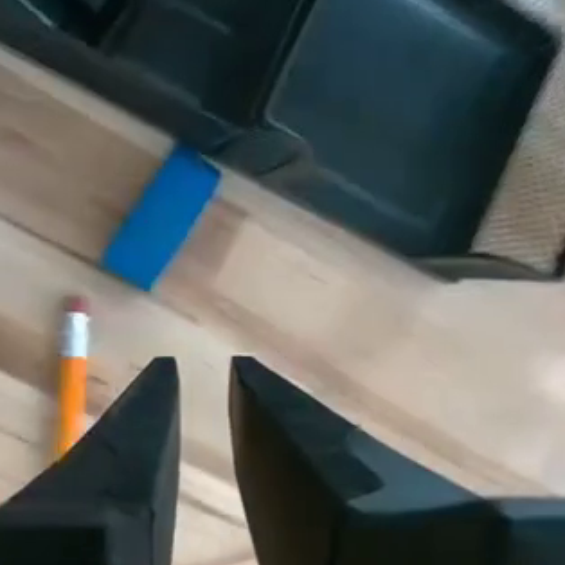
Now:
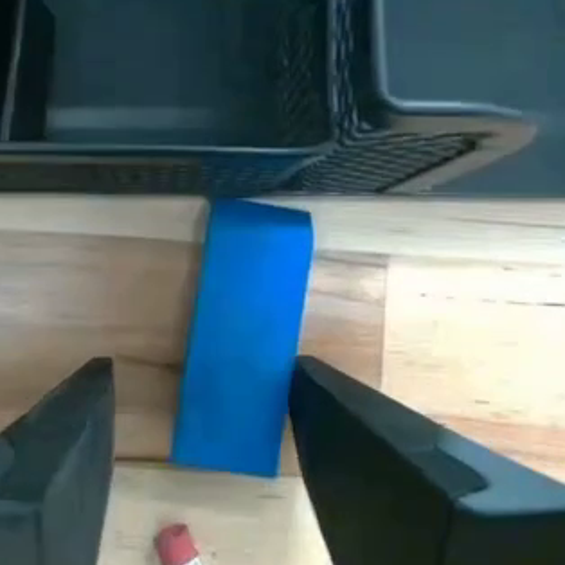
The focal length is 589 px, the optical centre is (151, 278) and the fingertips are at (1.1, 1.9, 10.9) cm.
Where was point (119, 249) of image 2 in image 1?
[119, 144]
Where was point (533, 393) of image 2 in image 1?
[288, 315]
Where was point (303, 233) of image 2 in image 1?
[213, 181]
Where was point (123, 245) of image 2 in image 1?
[122, 143]
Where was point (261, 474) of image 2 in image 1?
[144, 288]
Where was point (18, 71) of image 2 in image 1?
[117, 28]
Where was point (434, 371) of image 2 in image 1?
[246, 281]
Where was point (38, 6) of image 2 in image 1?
[140, 0]
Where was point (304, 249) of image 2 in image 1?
[210, 189]
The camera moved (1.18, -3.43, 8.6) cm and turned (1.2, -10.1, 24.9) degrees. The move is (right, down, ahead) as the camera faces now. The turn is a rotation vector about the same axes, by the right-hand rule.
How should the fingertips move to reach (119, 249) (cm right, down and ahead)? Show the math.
In image 1: (119, 144)
Lens distortion: small
With the camera's turn undone = (119, 144) rotated by (-1.2, 10.1, -24.9) degrees = (169, 160)
Parallax in y = 160 - 249 = -89 px
Pixels from centre = 160 - 278 = -118 px
Depth = (focal length × move down - pixels from centre × move ahead) / parallax = (589 × (-3.43) - (-118) × 8.6) / (-89) = (-2020.27 - (-1014.8)) / (-89) = -1005.47 / (-89) = 11.3 cm
Right of the camera = (x - centre x) × depth / focal length = (119 - 151) × 11.3 / 589 = -0.6 cm
Down from the camera = (y - centre y) × depth / focal length = (249 - 278) × 11.3 / 589 = -0.6 cm
From the fingertips = (right, down, depth) - fingertips = (-0.6, -0.6, 11.3) - (1.1, 1.9, 10.9) = (-1.7, -2.5, 0.4) cm
Between the fingers? no
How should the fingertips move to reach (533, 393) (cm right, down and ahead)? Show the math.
In image 1: (288, 315)
Lens distortion: small
With the camera's turn undone = (288, 315) rotated by (-1.2, 10.1, -24.9) degrees = (406, 242)
Parallax in y = 242 - 393 = -151 px
Pixels from centre = 242 - 278 = -36 px
Depth = (focal length × move down - pixels from centre × move ahead) / parallax = (589 × (-3.43) - (-36) × 8.6) / (-151) = (-2020.27 - (-309.6)) / (-151) = -1710.67 / (-151) = 11.3 cm
Right of the camera = (x - centre x) × depth / focal length = (533 - 151) × 11.3 / 589 = 7.3 cm
Down from the camera = (y - centre y) × depth / focal length = (393 - 278) × 11.3 / 589 = 2.2 cm
From the fingertips = (right, down, depth) - fingertips = (7.3, 2.2, 11.3) - (1.1, 1.9, 10.9) = (6.2, 0.3, 0.4) cm
Between the fingers? no
